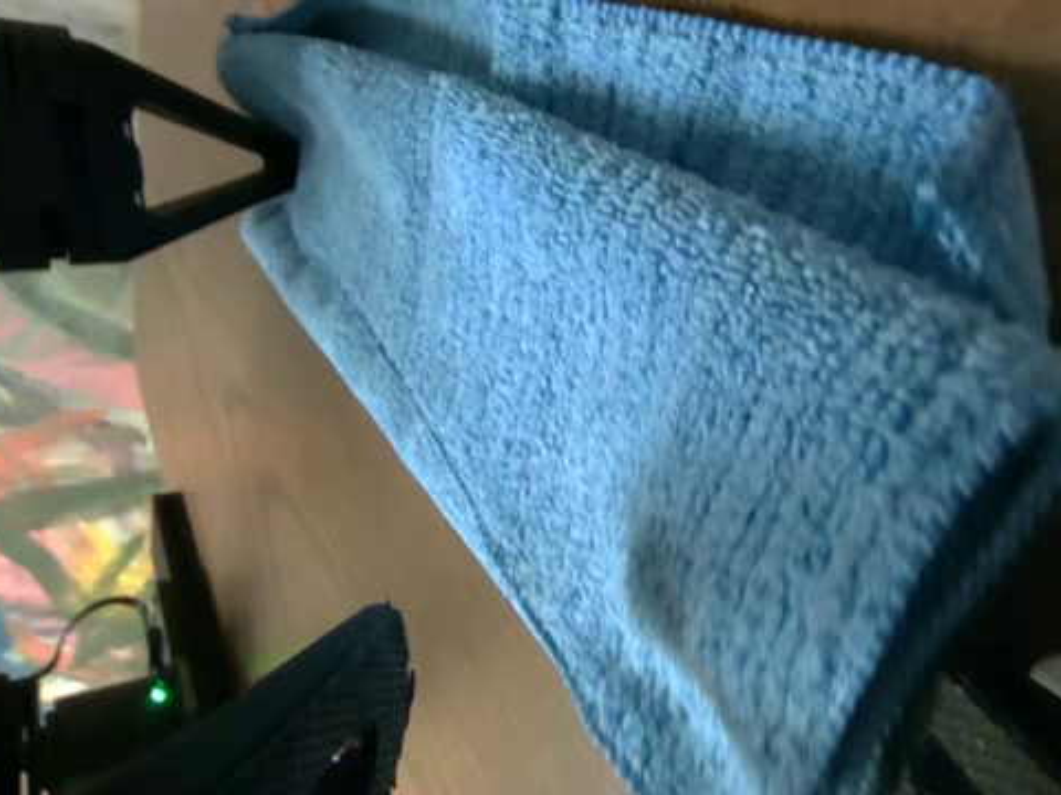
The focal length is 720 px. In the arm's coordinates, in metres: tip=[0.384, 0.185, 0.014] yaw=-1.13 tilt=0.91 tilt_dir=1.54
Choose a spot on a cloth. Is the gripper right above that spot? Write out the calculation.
Cloth: at (648, 241)
Going straight down, the gripper lands at: (679, 640)
Gap right in the picture ≈ -0.008 m
Gap up in the picture ≈ 0.057 m
Picture right, in the arm's axes = (cos(yaw), sin(yaw)) = (cos(-1.13), sin(-1.13)) = (0.427, -0.904)
Picture up, in the arm's axes = (-sin(yaw), cos(yaw)) = (0.904, 0.427)
Move = gap right × picture right + gap up × picture up = -0.008 × (0.427, -0.904) + 0.057 × (0.904, 0.427) = (0.048, 0.032) m
Goal = tip + move = (0.384, 0.185) + (0.048, 0.032) = (0.432, 0.217) m
Distance to move = √(0.048² + 0.032²) = 0.058 m
Lined up (within 0.02 m)? 0.058 ≥ 0.02, so no
